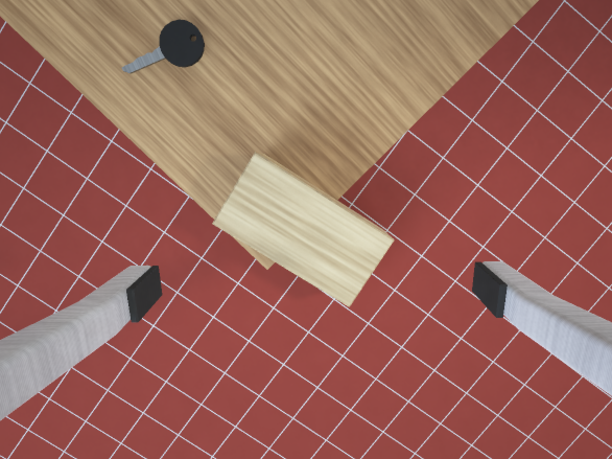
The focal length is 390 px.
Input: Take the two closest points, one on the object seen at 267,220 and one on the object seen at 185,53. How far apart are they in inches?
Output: 2.6 in
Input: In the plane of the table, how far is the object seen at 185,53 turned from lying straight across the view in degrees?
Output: 41 degrees
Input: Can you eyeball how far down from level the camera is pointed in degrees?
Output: 81 degrees
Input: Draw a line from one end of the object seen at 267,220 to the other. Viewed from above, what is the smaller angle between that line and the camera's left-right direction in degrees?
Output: 32 degrees
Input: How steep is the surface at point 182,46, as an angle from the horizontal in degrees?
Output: 0 degrees
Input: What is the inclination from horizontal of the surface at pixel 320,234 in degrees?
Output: 0 degrees
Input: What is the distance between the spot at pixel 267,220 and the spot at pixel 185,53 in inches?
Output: 4.5 in
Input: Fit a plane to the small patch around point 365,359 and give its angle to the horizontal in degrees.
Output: 0 degrees
